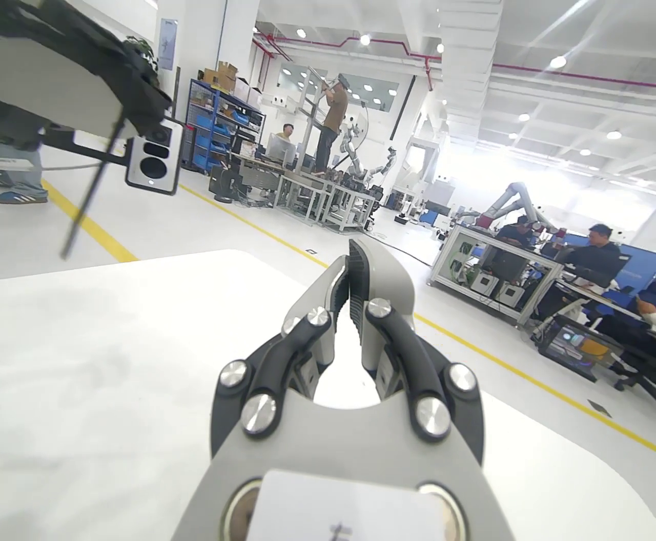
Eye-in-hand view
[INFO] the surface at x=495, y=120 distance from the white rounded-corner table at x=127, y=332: 7.41 m
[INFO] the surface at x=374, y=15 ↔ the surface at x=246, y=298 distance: 6.08 m
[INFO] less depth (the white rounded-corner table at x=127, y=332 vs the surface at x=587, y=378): the white rounded-corner table at x=127, y=332
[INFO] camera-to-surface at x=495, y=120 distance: 5.60 m
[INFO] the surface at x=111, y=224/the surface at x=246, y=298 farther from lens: the surface at x=111, y=224
